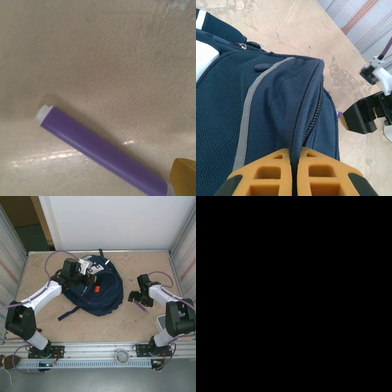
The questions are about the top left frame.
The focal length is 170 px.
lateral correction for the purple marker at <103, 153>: right
